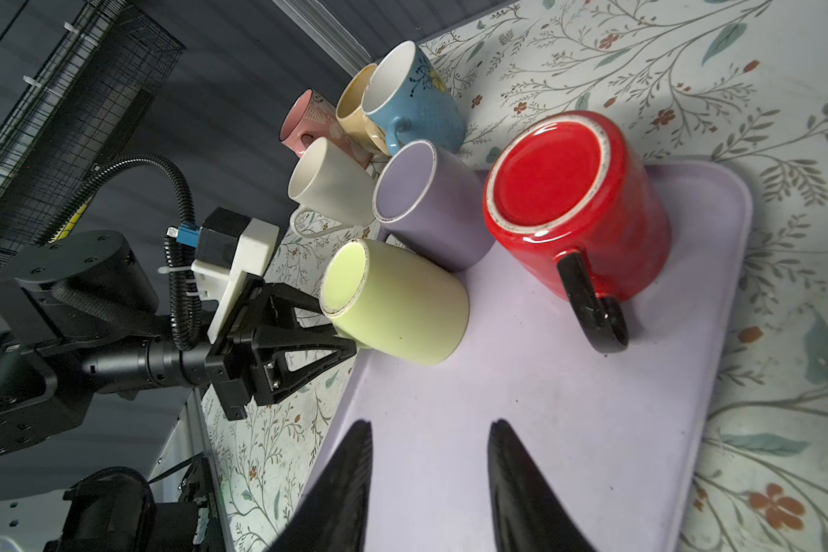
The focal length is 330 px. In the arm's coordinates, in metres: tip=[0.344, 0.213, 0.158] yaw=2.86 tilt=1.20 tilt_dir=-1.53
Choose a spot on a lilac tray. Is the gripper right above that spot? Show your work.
Lilac tray: pixel (608, 418)
Where the gripper would land: (592, 466)
Error right in the image ≈ 0.015 m
Error up in the image ≈ 0.021 m
Image right, in the arm's axes = (cos(yaw), sin(yaw)) = (cos(2.86), sin(2.86)) = (-0.961, 0.278)
Image up, in the arm's axes = (-sin(yaw), cos(yaw)) = (-0.278, -0.961)
Move = error right · image right + error up · image up = 0.015 · (-0.961, 0.278) + 0.021 · (-0.278, -0.961) = (-0.020, -0.016) m
New position = tip + move = (0.344, 0.213) + (-0.020, -0.016) = (0.324, 0.197) m
Distance to move = √((-0.020)² + (-0.016)²) = 0.026 m
Lined up (within 0.02 m)? 0.026 ≥ 0.02, so no
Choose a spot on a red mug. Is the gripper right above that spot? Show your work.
Red mug: pixel (575, 213)
Where the gripper would land: (592, 466)
Error right in the image ≈ 0.046 m (measured in the arm's xy plane; from this camera angle, the point appears left of the landing spot)
Error up in the image ≈ 0.089 m
Image right, in the arm's axes = (cos(yaw), sin(yaw)) = (cos(2.86), sin(2.86)) = (-0.961, 0.278)
Image up, in the arm's axes = (-sin(yaw), cos(yaw)) = (-0.278, -0.961)
Move = error right · image right + error up · image up = 0.046 · (-0.961, 0.278) + 0.089 · (-0.278, -0.961) = (-0.069, -0.073) m
New position = tip + move = (0.344, 0.213) + (-0.069, -0.073) = (0.275, 0.140) m
Distance to move = √((-0.069)² + (-0.073)²) = 0.100 m
Lined up (within 0.02 m)? 0.100 ≥ 0.02, so no
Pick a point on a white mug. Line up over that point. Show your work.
White mug: pixel (330, 184)
Where the gripper would land: (592, 466)
Error right in the image ≈ -0.199 m
Error up in the image ≈ 0.271 m
Image right, in the arm's axes = (cos(yaw), sin(yaw)) = (cos(2.86), sin(2.86)) = (-0.961, 0.278)
Image up, in the arm's axes = (-sin(yaw), cos(yaw)) = (-0.278, -0.961)
Move = error right · image right + error up · image up = -0.199 · (-0.961, 0.278) + 0.271 · (-0.278, -0.961) = (0.116, -0.316) m
New position = tip + move = (0.344, 0.213) + (0.116, -0.316) = (0.460, -0.103) m
Distance to move = √(0.116² + (-0.316)²) = 0.337 m
Lined up before moving (within 0.02 m)? 0.337 ≥ 0.02, so no
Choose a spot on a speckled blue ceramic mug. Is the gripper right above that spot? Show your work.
Speckled blue ceramic mug: pixel (409, 103)
Where the gripper would land: (592, 466)
Error right in the image ≈ -0.066 m
Error up in the image ≈ 0.283 m
Image right, in the arm's axes = (cos(yaw), sin(yaw)) = (cos(2.86), sin(2.86)) = (-0.961, 0.278)
Image up, in the arm's axes = (-sin(yaw), cos(yaw)) = (-0.278, -0.961)
Move = error right · image right + error up · image up = -0.066 · (-0.961, 0.278) + 0.283 · (-0.278, -0.961) = (-0.015, -0.290) m
New position = tip + move = (0.344, 0.213) + (-0.015, -0.290) = (0.329, -0.077) m
Distance to move = √((-0.015)² + (-0.290)²) = 0.290 m
Lined up (within 0.02 m)? 0.290 ≥ 0.02, so no
